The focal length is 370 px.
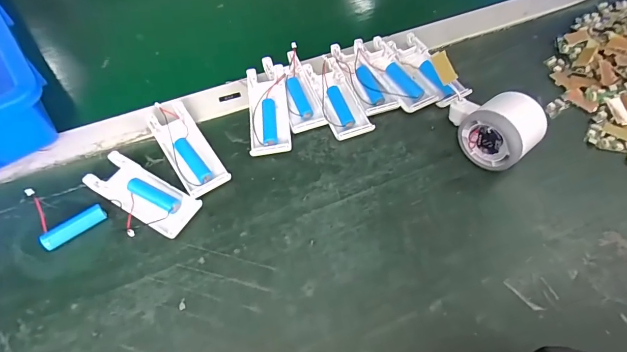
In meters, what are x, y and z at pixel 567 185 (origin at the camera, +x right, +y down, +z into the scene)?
(0.236, 0.009, 0.344)

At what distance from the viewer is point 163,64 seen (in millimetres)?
433

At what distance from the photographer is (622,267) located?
0.307 meters

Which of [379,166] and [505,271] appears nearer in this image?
[505,271]

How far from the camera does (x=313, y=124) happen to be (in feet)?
1.241

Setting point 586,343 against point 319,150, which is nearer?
point 586,343

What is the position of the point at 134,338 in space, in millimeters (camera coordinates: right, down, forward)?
(-133, 121, 275)

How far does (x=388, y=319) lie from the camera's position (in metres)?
0.282

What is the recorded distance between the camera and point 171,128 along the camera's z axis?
0.349 m

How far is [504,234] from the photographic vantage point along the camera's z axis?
32.7 centimetres

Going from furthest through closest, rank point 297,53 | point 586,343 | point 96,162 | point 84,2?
point 84,2, point 297,53, point 96,162, point 586,343

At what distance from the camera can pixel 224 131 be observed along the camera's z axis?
14.86 inches

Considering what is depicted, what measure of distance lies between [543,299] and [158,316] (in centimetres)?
30.2

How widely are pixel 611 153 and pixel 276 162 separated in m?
0.334

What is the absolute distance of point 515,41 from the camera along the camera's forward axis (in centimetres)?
46.3

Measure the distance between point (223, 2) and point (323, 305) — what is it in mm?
416

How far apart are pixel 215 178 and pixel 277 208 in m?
0.064

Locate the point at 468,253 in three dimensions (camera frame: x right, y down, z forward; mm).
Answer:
(132, 66, 315)

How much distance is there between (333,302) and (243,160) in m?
0.158

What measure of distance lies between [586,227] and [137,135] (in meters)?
0.428

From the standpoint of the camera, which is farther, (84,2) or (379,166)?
(84,2)

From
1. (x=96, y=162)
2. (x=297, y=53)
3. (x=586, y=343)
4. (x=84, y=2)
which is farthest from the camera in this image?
(x=84, y=2)

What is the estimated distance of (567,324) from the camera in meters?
0.285
